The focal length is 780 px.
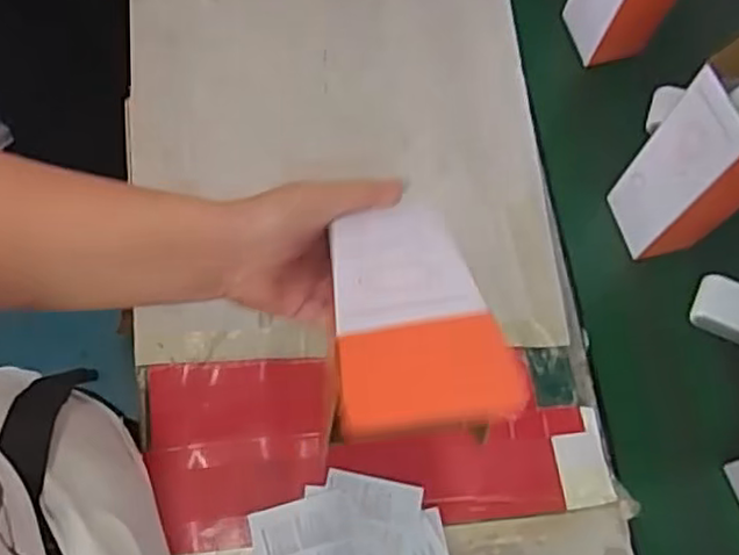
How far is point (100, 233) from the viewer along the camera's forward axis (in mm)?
366

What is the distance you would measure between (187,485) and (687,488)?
0.433 meters

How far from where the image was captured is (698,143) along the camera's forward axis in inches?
22.39

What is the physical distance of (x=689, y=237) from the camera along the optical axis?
0.638 m

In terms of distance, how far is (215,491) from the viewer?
21.45 inches

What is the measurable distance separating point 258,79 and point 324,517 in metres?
0.402

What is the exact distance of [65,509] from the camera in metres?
0.356

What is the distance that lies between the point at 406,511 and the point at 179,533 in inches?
6.41

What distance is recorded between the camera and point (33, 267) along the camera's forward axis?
36.7cm

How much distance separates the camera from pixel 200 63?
2.299ft

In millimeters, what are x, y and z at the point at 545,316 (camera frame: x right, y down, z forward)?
(138, 32, 626)

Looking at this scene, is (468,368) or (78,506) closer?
(468,368)

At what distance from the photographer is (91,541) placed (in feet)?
1.169

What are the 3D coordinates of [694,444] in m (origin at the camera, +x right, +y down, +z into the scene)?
(0.284, 0.147, 0.697)

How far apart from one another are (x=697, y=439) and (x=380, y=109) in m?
0.407

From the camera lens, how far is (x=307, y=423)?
22.66 inches

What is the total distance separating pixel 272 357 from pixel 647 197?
1.054 ft

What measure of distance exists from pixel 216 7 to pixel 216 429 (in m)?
0.406

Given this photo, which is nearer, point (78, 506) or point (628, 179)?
point (78, 506)

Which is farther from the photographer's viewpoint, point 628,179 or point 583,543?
point 628,179

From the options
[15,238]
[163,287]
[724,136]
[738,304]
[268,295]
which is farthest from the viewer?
[738,304]

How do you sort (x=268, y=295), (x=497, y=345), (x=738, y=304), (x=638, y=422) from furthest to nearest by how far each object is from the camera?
(x=638, y=422), (x=738, y=304), (x=268, y=295), (x=497, y=345)

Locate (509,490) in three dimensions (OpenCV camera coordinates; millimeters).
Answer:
(102, 157, 571)
